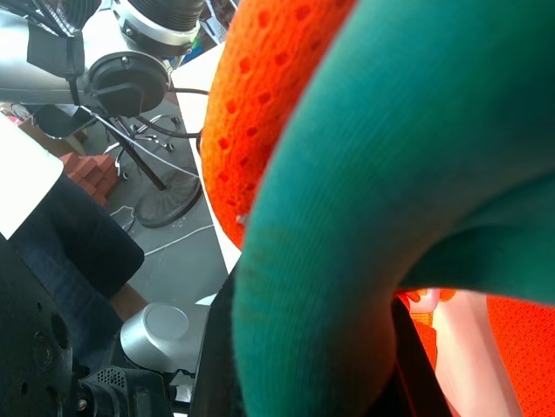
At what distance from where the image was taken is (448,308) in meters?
0.240

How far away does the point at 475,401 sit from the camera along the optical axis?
19.9 cm

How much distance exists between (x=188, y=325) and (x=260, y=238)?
1.216ft

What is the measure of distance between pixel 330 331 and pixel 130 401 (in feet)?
1.054

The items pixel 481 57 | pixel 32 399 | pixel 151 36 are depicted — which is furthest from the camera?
pixel 151 36

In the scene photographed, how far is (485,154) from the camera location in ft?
0.179

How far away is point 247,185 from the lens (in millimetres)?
73

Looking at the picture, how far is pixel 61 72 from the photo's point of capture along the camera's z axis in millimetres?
292

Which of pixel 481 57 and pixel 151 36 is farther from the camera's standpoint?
pixel 151 36

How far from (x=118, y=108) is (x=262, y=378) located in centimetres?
30.6

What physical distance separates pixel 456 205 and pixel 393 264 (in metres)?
0.015

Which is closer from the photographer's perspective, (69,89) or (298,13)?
(298,13)

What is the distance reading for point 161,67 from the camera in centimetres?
29.1

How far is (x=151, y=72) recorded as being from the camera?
0.940 feet

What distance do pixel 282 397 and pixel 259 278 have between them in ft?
0.070

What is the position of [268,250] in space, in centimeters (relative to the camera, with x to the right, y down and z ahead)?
(-0.2, 0.7, 6.0)

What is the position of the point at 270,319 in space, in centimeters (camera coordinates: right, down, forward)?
(-0.1, 2.0, 6.1)

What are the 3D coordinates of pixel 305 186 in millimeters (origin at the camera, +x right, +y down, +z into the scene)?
(5, -4, 57)

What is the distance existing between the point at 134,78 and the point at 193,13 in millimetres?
73

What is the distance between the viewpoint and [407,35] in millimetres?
49

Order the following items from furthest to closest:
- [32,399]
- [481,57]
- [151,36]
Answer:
[151,36], [32,399], [481,57]

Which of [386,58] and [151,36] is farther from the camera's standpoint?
[151,36]

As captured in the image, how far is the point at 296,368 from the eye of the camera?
0.199 feet
